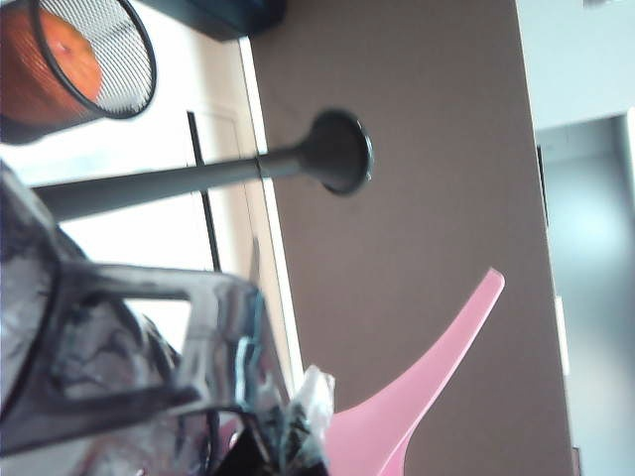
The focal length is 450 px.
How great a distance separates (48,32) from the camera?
26.5cm

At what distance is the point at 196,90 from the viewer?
51.6 centimetres

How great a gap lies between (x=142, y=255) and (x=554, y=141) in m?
4.862

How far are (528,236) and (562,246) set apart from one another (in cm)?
438.5

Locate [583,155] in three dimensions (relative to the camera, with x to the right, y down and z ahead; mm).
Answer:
(2523, -788, 4390)

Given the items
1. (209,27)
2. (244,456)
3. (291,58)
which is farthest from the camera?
(291,58)

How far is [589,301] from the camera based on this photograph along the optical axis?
13.879 feet

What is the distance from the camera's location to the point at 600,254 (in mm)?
4240

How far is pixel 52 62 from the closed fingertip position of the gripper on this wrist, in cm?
23.5

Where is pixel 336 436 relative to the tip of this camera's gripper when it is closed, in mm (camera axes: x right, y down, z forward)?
(20, 132, 286)

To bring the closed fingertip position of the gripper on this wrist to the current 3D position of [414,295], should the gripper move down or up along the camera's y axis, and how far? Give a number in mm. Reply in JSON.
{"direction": "down", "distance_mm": 34}

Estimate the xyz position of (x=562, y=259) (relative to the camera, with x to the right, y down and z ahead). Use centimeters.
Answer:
(228.2, 21.8, 433.4)

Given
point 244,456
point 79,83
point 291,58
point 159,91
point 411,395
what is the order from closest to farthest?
1. point 244,456
2. point 79,83
3. point 411,395
4. point 159,91
5. point 291,58

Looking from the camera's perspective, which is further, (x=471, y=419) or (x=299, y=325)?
(x=299, y=325)

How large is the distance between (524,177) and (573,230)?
14.560 ft

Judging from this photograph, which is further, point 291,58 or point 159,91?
point 291,58

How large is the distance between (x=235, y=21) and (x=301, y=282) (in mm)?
330

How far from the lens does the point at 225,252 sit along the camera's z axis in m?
0.530

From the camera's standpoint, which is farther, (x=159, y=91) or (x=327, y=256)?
(x=327, y=256)

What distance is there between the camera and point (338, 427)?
388 mm

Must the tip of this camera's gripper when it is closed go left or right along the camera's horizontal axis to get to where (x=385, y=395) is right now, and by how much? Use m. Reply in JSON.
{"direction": "right", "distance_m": 0.062}

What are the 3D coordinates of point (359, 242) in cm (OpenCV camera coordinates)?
(4.6, 0.8, 57.2)

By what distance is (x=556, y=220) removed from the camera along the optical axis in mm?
4387

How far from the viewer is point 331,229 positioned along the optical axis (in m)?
0.586

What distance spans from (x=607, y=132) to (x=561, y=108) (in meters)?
3.152

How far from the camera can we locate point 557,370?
19.32 inches

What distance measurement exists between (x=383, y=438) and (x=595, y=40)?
1862 mm
